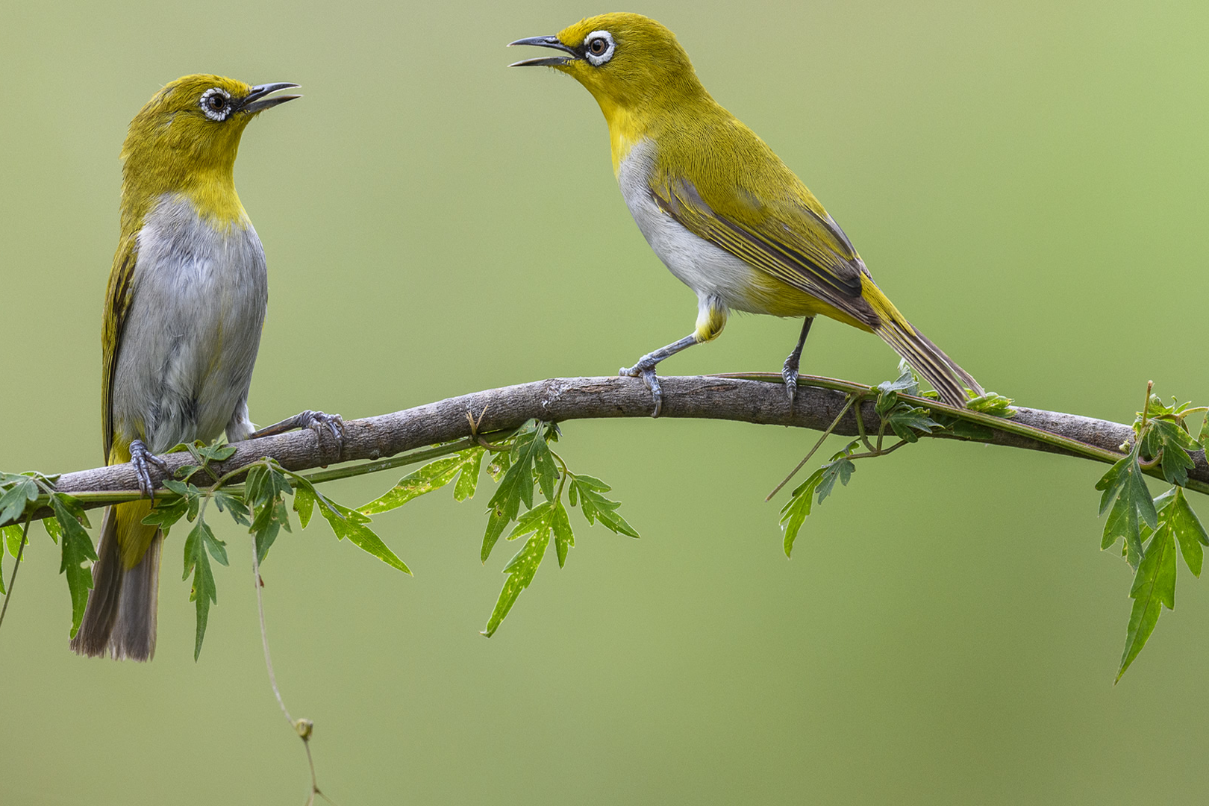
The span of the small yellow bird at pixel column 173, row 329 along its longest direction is 0.10 m.
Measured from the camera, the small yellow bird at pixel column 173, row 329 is 0.22 m away.
